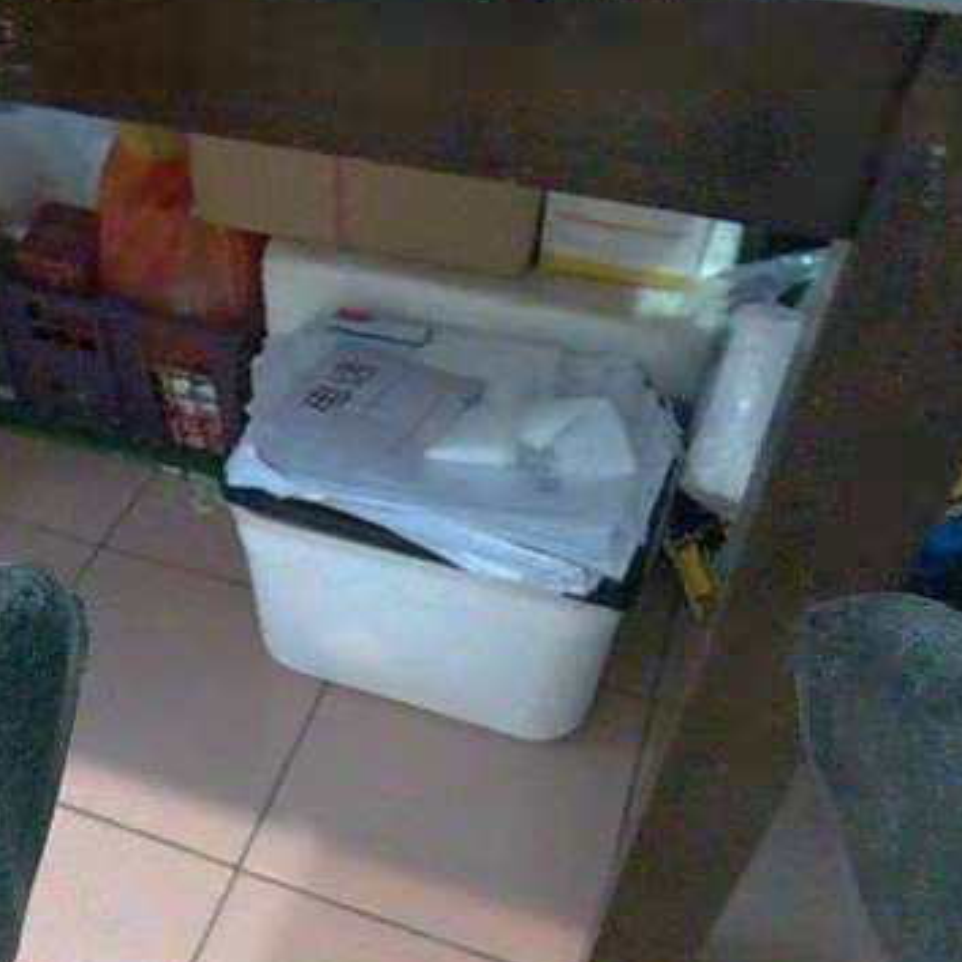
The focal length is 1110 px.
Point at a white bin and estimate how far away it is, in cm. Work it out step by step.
Pixel: (504, 656)
Edge pixels: (255, 589), (596, 681)
Apparent span = sqrt((596 - 255)^2 + (681 - 589)^2) = 353 px
True span: about 28.6 cm
Distance = focal length * true span / apparent span = 1110 * 28.6 / 353 = 89.9 cm
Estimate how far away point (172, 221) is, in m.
1.012
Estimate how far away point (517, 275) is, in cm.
92.4
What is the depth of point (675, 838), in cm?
60.2
